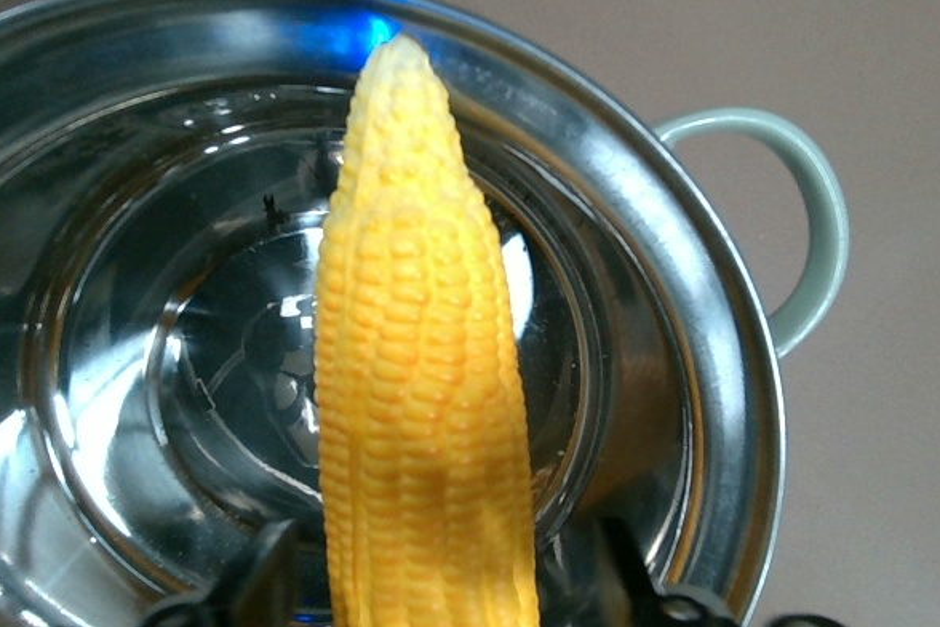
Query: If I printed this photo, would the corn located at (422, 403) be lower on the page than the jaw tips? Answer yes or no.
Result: no
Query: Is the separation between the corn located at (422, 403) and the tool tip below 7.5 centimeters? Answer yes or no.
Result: yes
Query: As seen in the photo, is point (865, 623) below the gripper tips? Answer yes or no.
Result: yes
